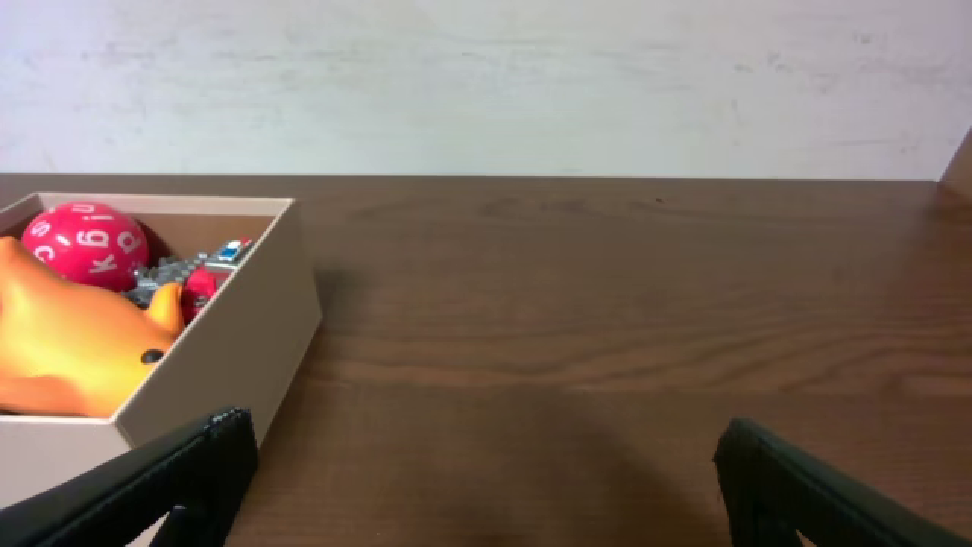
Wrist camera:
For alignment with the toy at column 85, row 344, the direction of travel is left.
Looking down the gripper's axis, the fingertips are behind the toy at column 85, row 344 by 5.3 inches.
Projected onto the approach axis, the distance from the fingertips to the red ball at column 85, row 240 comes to 8.2 inches.
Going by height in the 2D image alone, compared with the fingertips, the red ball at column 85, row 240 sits higher.
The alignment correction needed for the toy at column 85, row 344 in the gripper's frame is 7.9 inches left and 2.5 inches down.
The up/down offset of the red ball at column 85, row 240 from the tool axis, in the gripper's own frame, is 1.5 inches down.
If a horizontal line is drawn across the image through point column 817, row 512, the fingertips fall above it.
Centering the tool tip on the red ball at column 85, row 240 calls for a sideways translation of 9.7 inches left.
